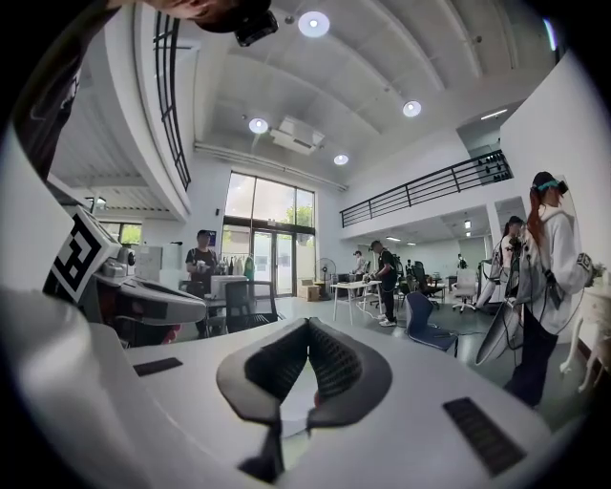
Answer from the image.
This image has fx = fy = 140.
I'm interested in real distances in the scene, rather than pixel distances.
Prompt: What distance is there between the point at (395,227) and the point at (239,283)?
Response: About 565.0 centimetres

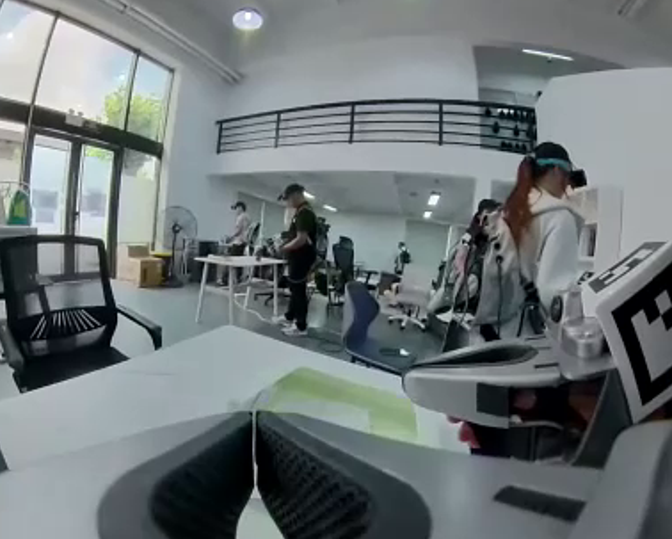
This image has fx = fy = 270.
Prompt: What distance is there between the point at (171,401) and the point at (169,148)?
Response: About 632.7 centimetres

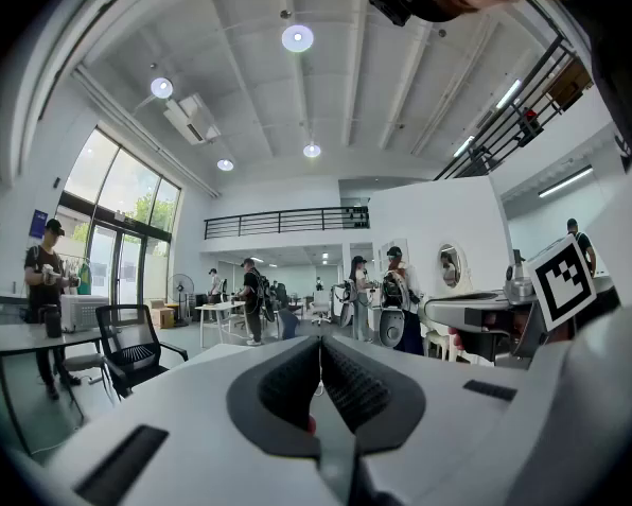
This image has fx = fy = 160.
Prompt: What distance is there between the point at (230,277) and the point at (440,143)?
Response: About 1231.6 centimetres

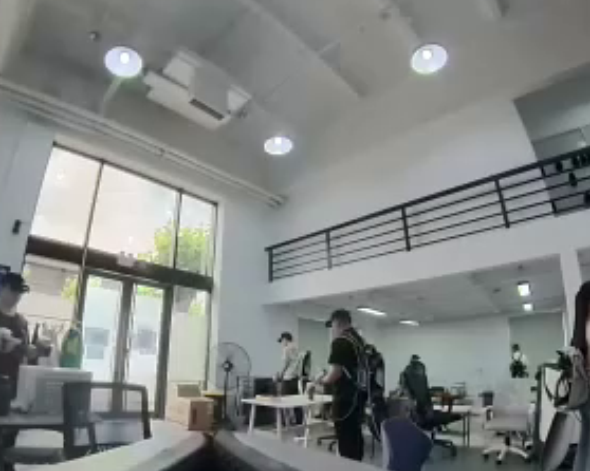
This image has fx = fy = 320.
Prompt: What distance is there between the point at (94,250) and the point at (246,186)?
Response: About 392.8 centimetres

